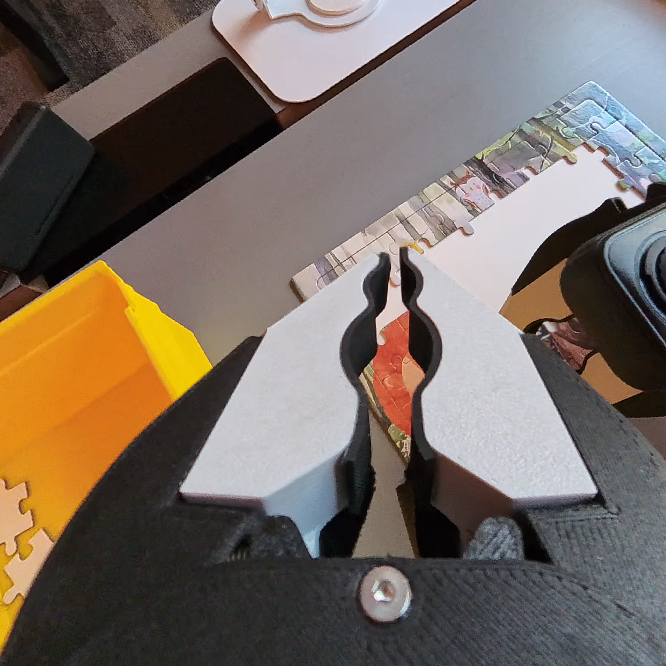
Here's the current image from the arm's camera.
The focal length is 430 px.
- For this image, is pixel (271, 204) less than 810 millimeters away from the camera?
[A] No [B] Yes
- [B]
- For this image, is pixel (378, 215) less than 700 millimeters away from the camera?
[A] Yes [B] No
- [A]
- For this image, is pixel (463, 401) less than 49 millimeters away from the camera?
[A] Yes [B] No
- [B]
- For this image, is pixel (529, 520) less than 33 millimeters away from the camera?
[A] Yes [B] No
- [B]
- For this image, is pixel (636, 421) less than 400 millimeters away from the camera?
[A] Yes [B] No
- [A]
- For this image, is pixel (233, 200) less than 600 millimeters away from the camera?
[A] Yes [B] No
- [A]
